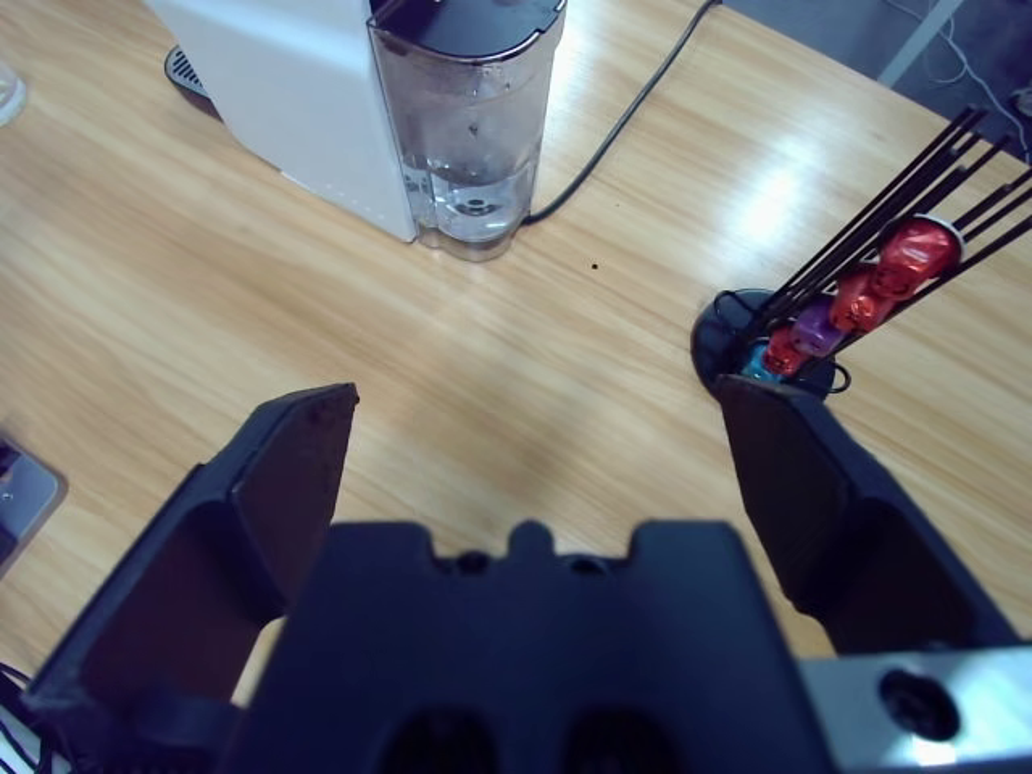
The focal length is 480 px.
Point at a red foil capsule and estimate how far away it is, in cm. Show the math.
Pixel: (923, 249)
Endpoints: (893, 231), (927, 278)
Apparent size = sqrt((927 - 893)**2 + (278 - 231)**2) = 58 px
Actual size ~ 2.7 cm
Distance from the camera = focal length * actual size / apparent size = 480 * 2.7 / 58 = 22.3 cm
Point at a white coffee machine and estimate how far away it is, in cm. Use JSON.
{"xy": [399, 108], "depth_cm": 26.1}
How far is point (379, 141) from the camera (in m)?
0.285
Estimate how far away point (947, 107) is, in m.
1.555
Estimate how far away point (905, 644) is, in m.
0.065
